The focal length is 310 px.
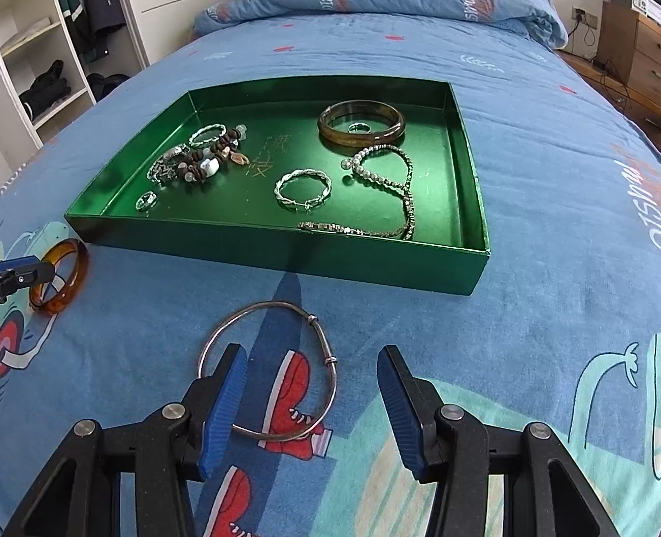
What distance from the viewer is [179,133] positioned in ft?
0.989

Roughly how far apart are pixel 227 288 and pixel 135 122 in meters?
0.390

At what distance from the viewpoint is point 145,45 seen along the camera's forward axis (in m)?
1.029

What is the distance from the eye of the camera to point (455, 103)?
0.725ft

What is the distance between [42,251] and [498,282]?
1.319ft

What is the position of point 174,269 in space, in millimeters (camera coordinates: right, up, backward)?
(-100, -1, -183)

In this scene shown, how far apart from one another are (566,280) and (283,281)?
0.570 ft

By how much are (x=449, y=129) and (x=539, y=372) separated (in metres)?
0.216

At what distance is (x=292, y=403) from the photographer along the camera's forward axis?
132mm

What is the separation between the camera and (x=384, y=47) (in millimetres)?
487

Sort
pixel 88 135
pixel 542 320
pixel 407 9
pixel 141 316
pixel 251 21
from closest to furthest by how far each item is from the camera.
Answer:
pixel 542 320, pixel 141 316, pixel 88 135, pixel 407 9, pixel 251 21

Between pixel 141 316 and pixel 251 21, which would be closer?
pixel 141 316

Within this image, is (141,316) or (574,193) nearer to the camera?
(141,316)

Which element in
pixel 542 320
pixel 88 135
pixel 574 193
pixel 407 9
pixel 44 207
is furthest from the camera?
pixel 407 9

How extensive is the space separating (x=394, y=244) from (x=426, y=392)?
7.0 cm

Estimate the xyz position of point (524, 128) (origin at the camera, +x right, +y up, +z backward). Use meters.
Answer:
(0.213, 0.151, -0.268)

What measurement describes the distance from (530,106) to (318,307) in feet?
1.285

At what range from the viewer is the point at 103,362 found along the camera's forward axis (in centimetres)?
15.1

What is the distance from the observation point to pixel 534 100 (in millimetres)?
333

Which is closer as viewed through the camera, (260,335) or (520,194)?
(260,335)

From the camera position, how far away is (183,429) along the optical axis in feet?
0.222

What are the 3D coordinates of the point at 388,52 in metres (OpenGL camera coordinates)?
(0.112, 0.392, -0.465)

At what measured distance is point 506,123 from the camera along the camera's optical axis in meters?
0.274
